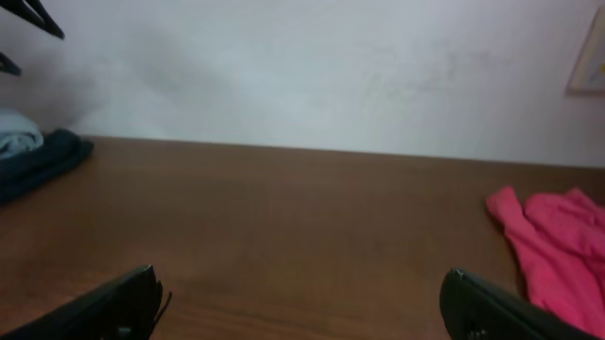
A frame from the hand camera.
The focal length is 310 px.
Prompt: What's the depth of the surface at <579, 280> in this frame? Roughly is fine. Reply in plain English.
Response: About 31 centimeters from the camera.

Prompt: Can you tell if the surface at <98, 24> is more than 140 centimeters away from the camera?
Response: no

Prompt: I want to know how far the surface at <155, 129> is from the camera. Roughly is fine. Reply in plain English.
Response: Around 69 centimeters.

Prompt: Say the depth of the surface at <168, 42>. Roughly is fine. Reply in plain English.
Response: 59 centimeters.

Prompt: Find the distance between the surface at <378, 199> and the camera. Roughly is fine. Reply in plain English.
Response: Roughly 46 centimeters from the viewpoint.

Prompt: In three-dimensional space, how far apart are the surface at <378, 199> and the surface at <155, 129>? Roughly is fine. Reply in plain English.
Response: About 52 centimeters apart.

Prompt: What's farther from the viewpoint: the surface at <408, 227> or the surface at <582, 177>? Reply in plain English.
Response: It would be the surface at <582, 177>.

